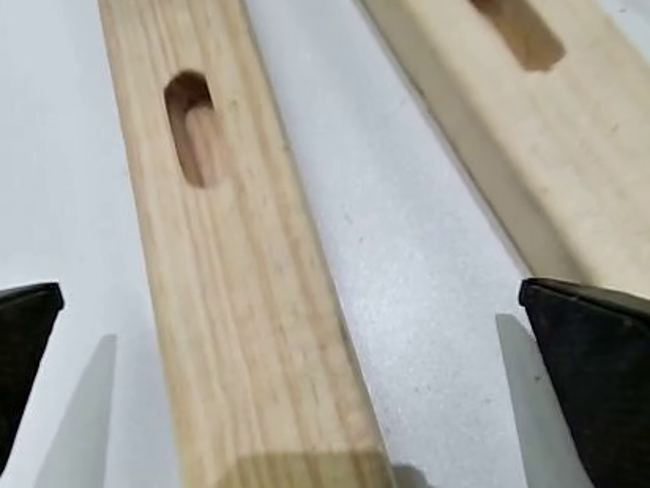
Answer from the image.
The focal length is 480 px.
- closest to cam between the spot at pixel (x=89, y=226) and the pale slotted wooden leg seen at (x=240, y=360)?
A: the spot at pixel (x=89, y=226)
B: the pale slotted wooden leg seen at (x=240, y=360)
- B
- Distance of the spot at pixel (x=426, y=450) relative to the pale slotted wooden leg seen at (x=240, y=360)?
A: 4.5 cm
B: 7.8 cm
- A
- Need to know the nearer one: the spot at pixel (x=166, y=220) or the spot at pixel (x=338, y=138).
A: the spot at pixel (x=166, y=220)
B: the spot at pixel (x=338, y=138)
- A
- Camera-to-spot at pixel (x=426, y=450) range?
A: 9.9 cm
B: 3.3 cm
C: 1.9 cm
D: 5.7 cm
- A
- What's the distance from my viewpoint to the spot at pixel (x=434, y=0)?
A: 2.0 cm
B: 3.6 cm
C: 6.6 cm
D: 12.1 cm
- D
